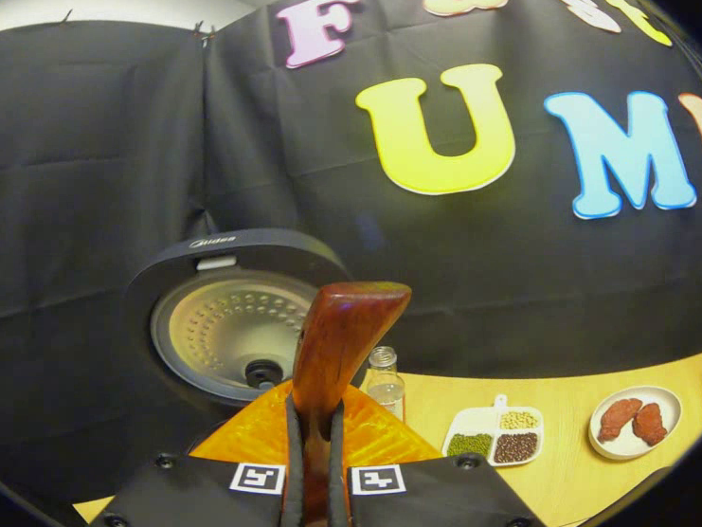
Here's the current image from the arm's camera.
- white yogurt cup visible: NO.
